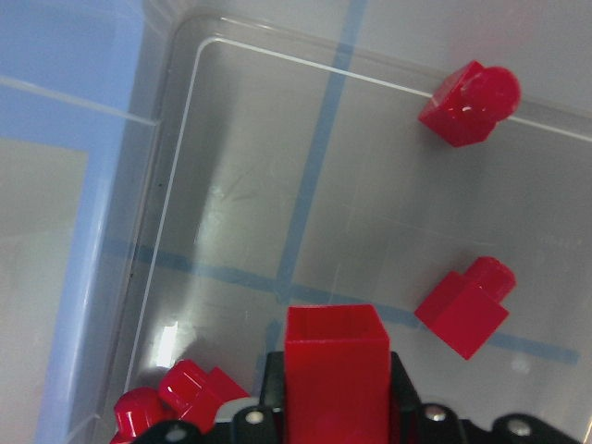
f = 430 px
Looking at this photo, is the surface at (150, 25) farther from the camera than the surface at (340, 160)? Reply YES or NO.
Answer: NO.
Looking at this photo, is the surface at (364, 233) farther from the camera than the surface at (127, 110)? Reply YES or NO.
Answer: YES.
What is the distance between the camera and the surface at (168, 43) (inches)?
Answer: 9.6 in.
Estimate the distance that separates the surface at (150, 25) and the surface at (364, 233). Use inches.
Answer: 6.5 in.
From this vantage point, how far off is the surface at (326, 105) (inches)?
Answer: 10.1 in.
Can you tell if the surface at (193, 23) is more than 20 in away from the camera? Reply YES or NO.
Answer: NO.
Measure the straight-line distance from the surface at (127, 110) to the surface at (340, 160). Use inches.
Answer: 4.8 in.
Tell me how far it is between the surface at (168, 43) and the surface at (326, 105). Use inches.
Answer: 3.8 in.
